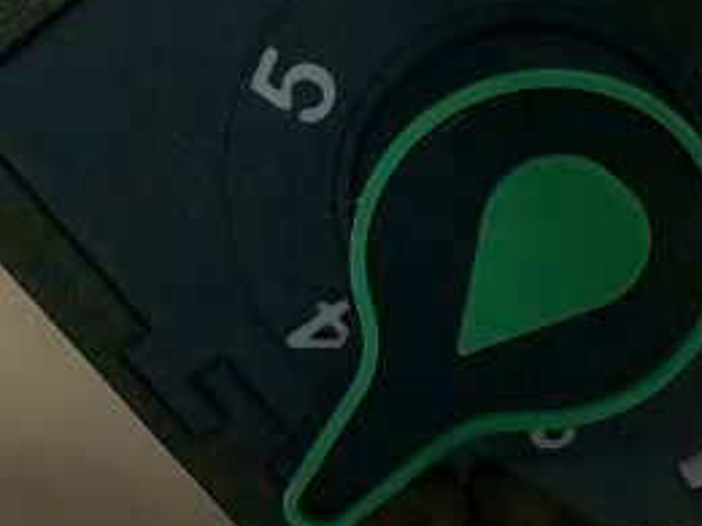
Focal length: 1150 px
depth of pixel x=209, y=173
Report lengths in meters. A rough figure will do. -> around 0.14 meters
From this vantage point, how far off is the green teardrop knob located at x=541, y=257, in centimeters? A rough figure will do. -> around 12 centimeters
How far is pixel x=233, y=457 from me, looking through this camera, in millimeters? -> around 158 millimeters
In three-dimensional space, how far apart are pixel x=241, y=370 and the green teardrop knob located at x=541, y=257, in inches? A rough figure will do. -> around 2 inches
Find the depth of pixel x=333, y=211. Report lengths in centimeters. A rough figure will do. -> around 14 centimeters
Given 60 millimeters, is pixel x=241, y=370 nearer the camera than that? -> no
